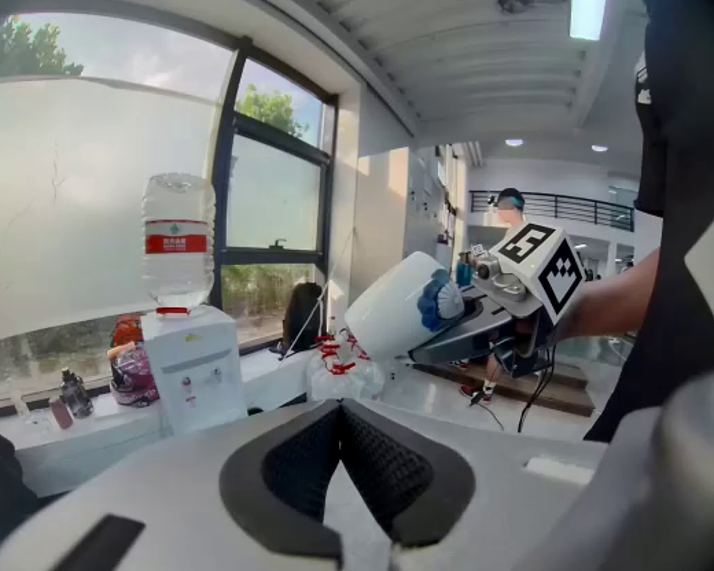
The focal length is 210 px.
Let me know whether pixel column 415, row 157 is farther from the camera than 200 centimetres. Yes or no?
no
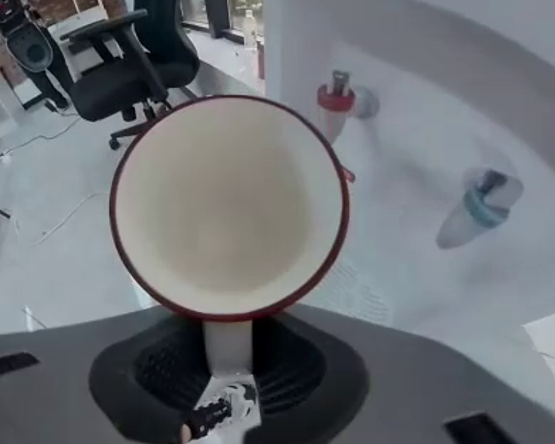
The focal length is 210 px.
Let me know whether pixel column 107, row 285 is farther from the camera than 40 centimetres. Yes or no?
yes
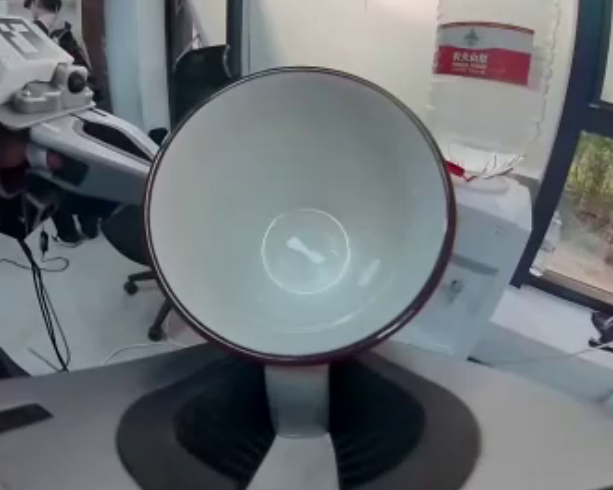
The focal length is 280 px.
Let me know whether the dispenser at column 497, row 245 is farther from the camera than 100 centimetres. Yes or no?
no
